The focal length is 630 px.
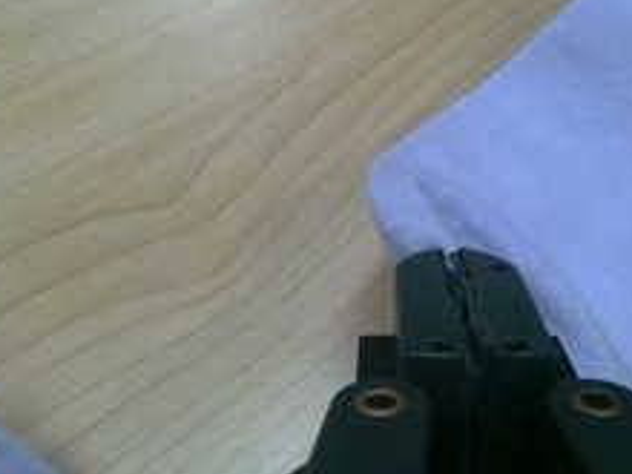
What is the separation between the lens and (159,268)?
0.158 m

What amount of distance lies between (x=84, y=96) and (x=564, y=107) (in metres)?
0.132

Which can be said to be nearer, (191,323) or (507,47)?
(191,323)

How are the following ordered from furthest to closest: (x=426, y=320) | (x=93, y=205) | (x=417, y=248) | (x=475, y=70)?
(x=475, y=70) > (x=93, y=205) > (x=417, y=248) > (x=426, y=320)

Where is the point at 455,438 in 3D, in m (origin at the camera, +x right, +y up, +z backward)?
(0.018, -0.026, -0.077)

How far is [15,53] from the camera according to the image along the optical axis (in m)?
0.197

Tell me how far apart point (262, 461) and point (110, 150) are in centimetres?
9.5

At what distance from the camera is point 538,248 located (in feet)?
0.393

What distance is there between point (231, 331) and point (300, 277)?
0.022 meters

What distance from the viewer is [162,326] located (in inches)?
5.92

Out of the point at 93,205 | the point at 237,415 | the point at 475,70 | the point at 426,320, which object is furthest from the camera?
the point at 475,70

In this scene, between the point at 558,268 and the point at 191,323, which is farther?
the point at 191,323

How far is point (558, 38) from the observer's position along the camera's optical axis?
150 mm

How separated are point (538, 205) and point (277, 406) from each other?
0.237 ft

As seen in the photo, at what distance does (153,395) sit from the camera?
0.142m

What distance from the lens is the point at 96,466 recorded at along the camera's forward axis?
134 millimetres

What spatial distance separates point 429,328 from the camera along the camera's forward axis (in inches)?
3.24

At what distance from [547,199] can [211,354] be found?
0.274ft

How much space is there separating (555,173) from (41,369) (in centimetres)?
12.3

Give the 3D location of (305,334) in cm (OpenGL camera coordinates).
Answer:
(-0.2, -2.3, -14.9)

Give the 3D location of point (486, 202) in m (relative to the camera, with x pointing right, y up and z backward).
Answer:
(0.034, 0.007, -0.122)

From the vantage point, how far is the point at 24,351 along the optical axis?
14.8 cm

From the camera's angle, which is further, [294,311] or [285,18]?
[285,18]
